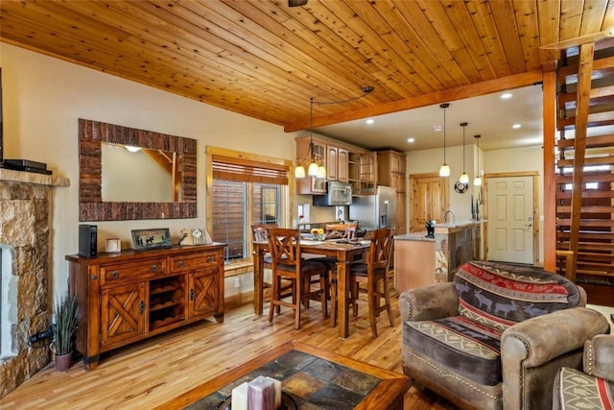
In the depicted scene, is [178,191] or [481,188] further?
[481,188]

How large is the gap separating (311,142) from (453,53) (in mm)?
2526

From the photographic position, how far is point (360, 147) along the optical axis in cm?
692

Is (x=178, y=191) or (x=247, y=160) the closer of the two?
(x=178, y=191)

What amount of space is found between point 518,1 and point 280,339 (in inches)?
129

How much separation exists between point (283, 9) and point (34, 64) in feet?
7.07

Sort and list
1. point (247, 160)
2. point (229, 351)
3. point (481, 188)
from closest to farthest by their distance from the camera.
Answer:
point (229, 351) < point (247, 160) < point (481, 188)

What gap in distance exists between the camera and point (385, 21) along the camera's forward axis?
2.41 meters

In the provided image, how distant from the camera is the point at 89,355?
2.60 metres

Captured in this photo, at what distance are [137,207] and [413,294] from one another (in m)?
2.78

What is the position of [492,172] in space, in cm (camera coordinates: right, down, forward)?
(420, -74, 750)

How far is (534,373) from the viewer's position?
5.51ft

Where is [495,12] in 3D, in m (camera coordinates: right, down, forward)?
(1.31, -1.34, 2.30)

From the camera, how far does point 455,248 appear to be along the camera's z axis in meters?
4.38

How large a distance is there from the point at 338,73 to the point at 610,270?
444cm

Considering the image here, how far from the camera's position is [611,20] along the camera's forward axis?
245 cm

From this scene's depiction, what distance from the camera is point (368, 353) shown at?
287 cm

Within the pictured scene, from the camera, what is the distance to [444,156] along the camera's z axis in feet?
22.7

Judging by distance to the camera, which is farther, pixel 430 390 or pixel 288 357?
pixel 430 390

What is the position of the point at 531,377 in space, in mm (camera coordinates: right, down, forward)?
(1133, 873, 1676)

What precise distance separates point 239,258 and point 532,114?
4.57m

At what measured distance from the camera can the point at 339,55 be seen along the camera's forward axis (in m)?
2.91

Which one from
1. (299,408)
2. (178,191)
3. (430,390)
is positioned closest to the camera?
(299,408)
